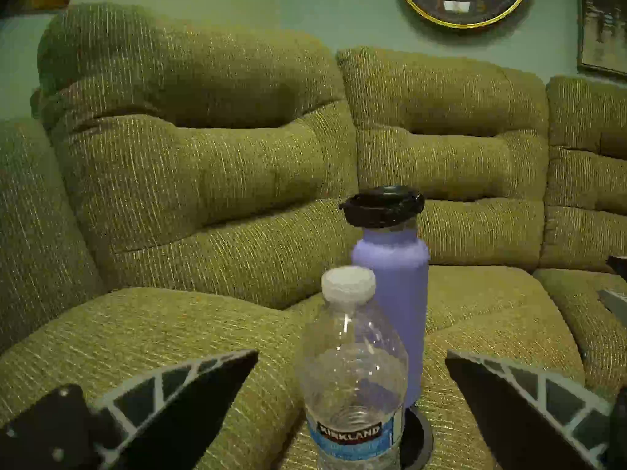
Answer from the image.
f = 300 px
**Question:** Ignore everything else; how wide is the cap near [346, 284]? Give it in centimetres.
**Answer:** 3 cm, roughly.

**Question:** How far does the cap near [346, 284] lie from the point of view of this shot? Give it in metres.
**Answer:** Maybe 0.15 m.

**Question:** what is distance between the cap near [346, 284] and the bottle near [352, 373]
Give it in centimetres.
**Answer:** Around 4 cm, point to point.

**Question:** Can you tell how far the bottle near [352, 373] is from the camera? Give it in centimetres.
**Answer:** Somewhere near 15 cm.

